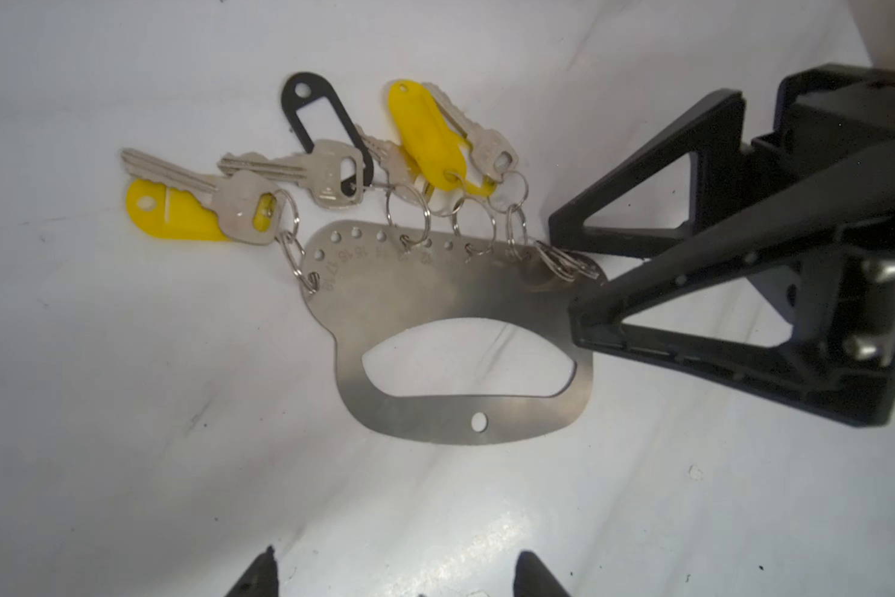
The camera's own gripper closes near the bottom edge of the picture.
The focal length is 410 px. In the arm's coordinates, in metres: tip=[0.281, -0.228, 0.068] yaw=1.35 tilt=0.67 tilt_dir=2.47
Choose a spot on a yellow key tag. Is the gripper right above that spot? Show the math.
Yellow key tag: pixel (164, 211)
Spot straight below the gripper: (339, 513)
Offset right in the image: about -0.064 m
Offset up in the image: about 0.101 m
Image right, in the arm's axes = (cos(yaw), sin(yaw)) = (cos(1.35), sin(1.35)) = (0.219, 0.976)
Image up, in the arm's axes = (-sin(yaw), cos(yaw)) = (-0.976, 0.219)
Move = offset right * image right + offset up * image up = -0.064 * (0.219, 0.976) + 0.101 * (-0.976, 0.219) = (-0.113, -0.040) m
Target = tip + move = (0.281, -0.228) + (-0.113, -0.040) = (0.168, -0.268) m
Length of the move = sqrt((-0.113)^2 + (-0.040)^2) = 0.120 m
Lined up (within 0.02 m)? 0.120 >= 0.02, so no
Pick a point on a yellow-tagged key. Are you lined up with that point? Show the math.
Yellow-tagged key: pixel (433, 143)
Spot straight below the gripper: (339, 513)
Offset right in the image: about 0.038 m
Offset up in the image: about 0.144 m
Image right, in the arm's axes = (cos(yaw), sin(yaw)) = (cos(1.35), sin(1.35)) = (0.219, 0.976)
Image up, in the arm's axes = (-sin(yaw), cos(yaw)) = (-0.976, 0.219)
Move = offset right * image right + offset up * image up = 0.038 * (0.219, 0.976) + 0.144 * (-0.976, 0.219) = (-0.132, 0.069) m
Target = tip + move = (0.281, -0.228) + (-0.132, 0.069) = (0.149, -0.159) m
Length of the move = sqrt((-0.132)^2 + 0.069^2) = 0.149 m
Lined up (within 0.02 m)? 0.149 >= 0.02, so no
